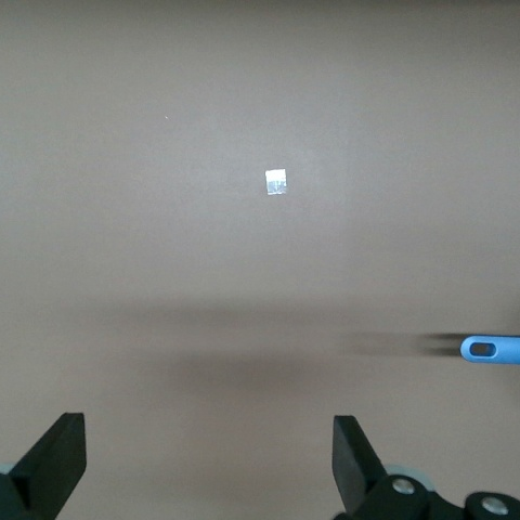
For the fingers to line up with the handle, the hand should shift 285 millimetres to the right.
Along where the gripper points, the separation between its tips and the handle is 308 millimetres.
